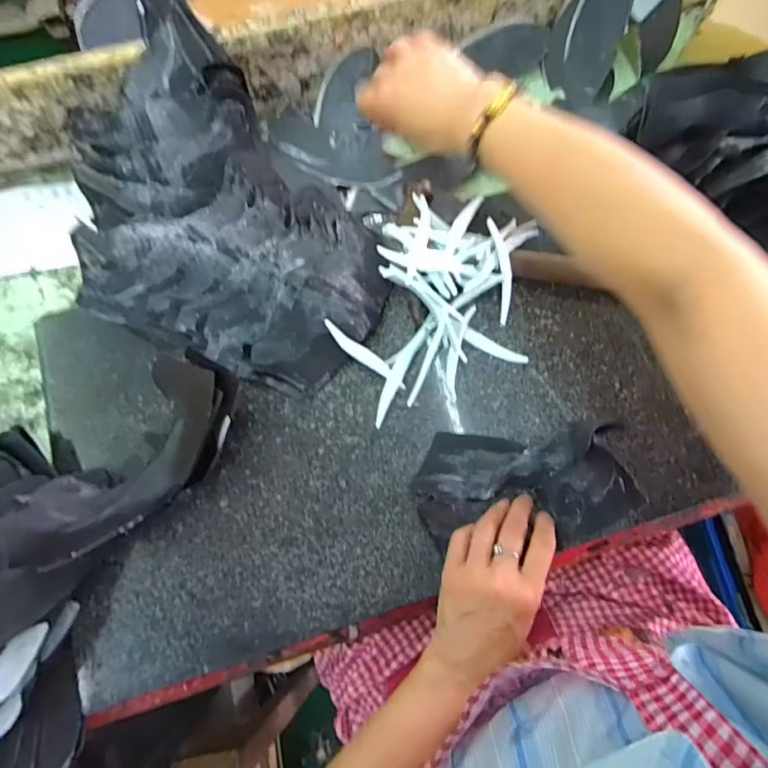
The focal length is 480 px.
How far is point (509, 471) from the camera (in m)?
0.36
